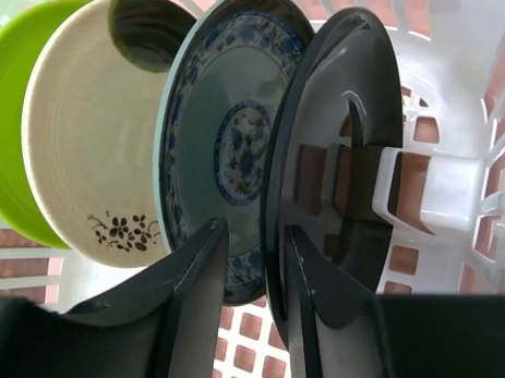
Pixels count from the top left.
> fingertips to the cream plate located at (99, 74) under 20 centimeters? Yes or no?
Yes.
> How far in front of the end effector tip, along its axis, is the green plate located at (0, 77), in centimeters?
9.1 centimeters.
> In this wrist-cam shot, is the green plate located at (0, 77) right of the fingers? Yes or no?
No.
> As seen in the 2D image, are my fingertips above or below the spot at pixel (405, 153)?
Below.
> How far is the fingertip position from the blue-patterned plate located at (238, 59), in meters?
0.088 meters.
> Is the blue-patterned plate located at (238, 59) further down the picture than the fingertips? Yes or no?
No.
